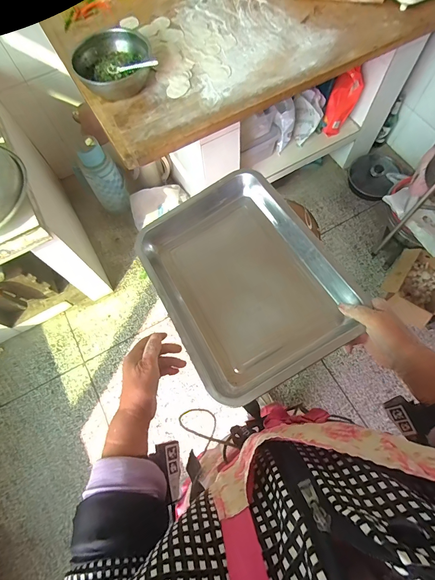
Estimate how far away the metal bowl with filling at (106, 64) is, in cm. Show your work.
Opposite edges: (71, 62), (155, 62)
Actual span: about 24.3 cm
Span in the image = 155 - 71 = 84 px
Focal length: about 310 px
Depth = focal length * actual span / span in the image = 310 * 24.3 / 84 = 89.7 cm
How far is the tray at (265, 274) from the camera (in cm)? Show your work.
Opposite edges: (193, 196), (302, 371)
Actual span: about 33.3 cm
Span in the image = sqrt((302 - 193)^2 + (371 - 196)^2) = 206 px
Depth = focal length * actual span / span in the image = 310 * 33.3 / 206 = 50.1 cm
